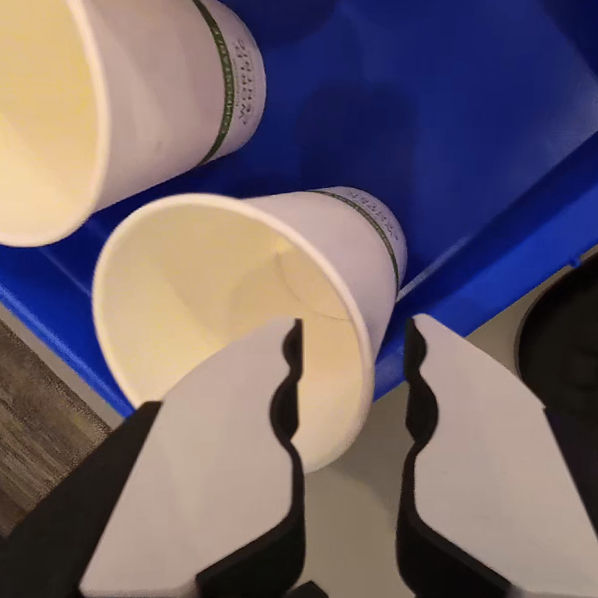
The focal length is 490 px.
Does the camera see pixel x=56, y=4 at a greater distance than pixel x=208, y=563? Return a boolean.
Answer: True
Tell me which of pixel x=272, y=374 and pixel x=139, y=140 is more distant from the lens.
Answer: It's pixel x=139, y=140.
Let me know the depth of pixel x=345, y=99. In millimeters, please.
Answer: Depth: 214 mm.
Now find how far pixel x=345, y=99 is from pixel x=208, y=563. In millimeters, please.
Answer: I get 194 mm.
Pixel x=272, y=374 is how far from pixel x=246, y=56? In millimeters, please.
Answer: Somewhere around 153 mm.
